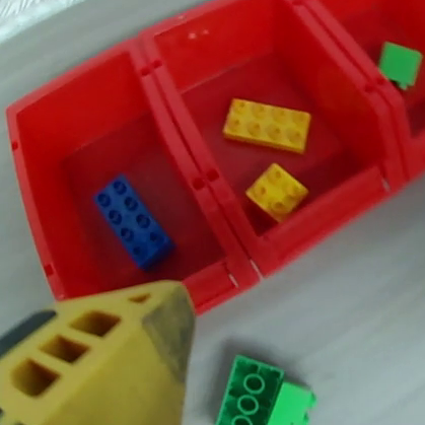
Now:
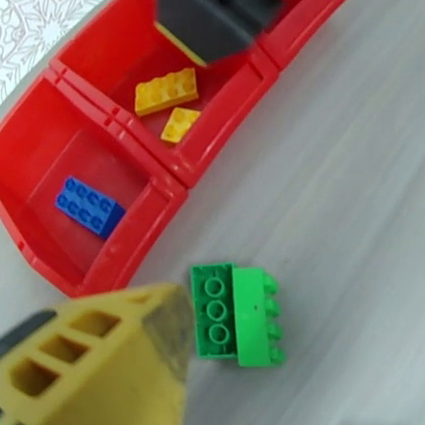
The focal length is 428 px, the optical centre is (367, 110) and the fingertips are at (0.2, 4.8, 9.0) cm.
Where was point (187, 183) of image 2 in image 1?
[262, 270]
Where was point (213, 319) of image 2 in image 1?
[242, 410]
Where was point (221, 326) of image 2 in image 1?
[247, 419]
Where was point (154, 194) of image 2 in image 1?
[224, 274]
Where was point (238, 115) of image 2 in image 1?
[343, 219]
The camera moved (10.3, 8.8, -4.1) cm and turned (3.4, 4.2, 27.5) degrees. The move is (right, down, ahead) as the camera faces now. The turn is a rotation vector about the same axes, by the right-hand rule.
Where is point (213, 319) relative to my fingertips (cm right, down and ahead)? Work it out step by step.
In image 1: (242, 410)
Lens distortion: too large to triangulate
Depth ≈ 23.7 cm
Right of the camera ≈ -10.0 cm
Down from the camera ≈ 13.5 cm
From the fingertips = (right, down, depth) - fingertips = (-10.0, 13.5, 23.7) - (0.2, 4.8, 9.0) = (-10.2, 8.7, 14.7) cm
Between the fingers? no
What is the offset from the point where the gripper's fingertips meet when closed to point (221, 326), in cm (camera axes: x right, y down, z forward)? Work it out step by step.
In image 1: (247, 419)
Lens distortion: too large to triangulate
Depth ≈ 23.0 cm
Right of the camera ≈ -9.2 cm
Down from the camera ≈ 13.6 cm
From the fingertips = (right, down, depth) - fingertips = (-9.2, 13.6, 23.0) - (0.2, 4.8, 9.0) = (-9.4, 8.8, 14.0) cm
Between the fingers? no
